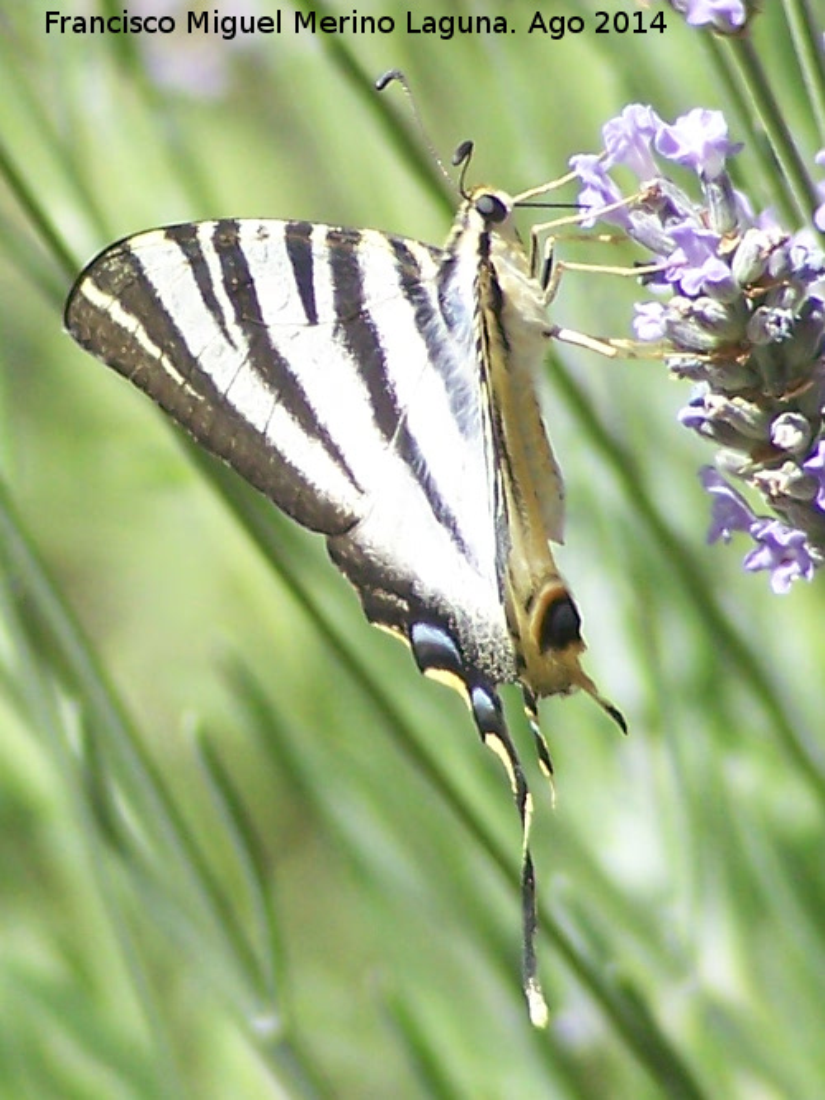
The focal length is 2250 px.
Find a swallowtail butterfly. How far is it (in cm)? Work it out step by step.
Pixel: (375, 431)
Edges: (223, 220), (619, 721)
Span in pixels = √((619 − 223)² + (721 − 220)²) = 639 px
Actual span ≈ 5.0 cm
Depth = focal length × actual span / span in pixels = 2250 × 5.0 / 639 = 17.6 cm
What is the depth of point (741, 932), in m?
0.21
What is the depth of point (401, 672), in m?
0.21
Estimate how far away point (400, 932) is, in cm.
20.1
